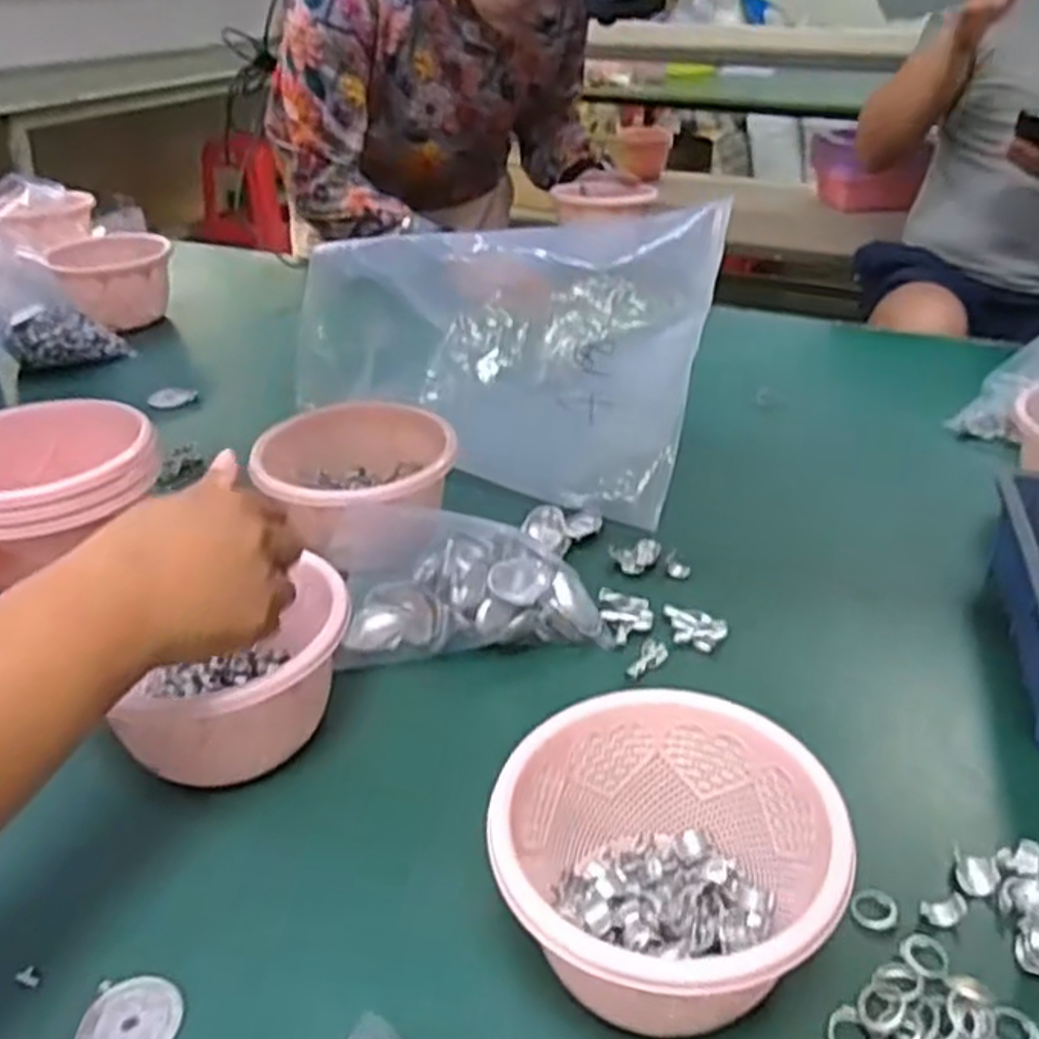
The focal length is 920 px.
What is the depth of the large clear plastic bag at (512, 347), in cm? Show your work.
Edge pixels: (295, 355), (698, 355)
True size ≈ 36.7 cm
Apparent size = 698 - 295 = 403 px
Depth = focal length · true size / apparent size = 920 · 36.7 / 403 = 83.8 cm
